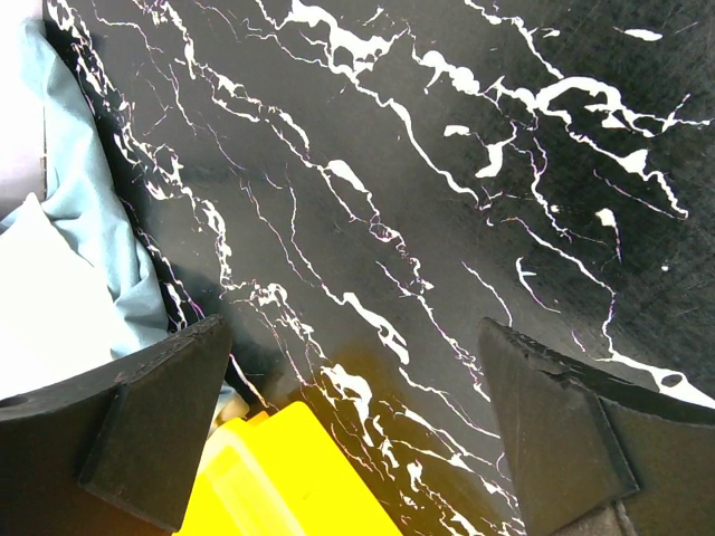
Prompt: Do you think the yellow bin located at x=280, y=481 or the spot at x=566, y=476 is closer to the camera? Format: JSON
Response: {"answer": "spot at x=566, y=476"}

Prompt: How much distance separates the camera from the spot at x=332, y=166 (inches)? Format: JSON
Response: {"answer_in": 9.0}

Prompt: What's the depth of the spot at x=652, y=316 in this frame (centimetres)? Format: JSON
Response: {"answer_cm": 15.8}

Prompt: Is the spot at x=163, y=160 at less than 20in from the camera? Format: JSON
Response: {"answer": true}

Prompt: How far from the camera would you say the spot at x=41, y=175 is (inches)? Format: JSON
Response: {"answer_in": 18.7}

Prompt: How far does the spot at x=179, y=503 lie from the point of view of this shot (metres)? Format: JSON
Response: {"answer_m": 0.111}

